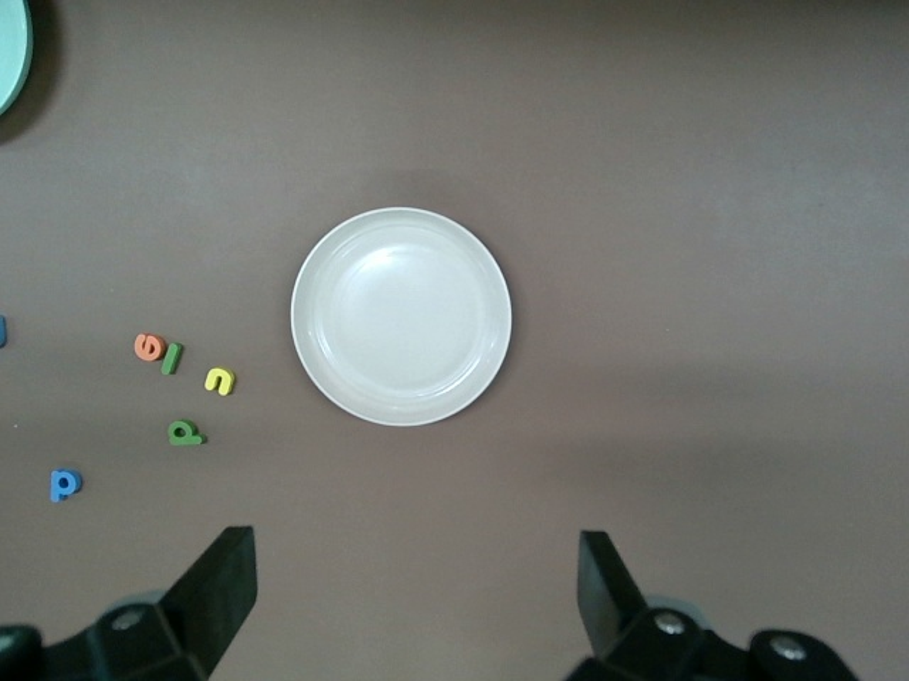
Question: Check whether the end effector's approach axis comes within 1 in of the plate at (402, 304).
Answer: No.

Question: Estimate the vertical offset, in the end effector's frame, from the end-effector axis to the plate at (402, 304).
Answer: 2.1 in up.

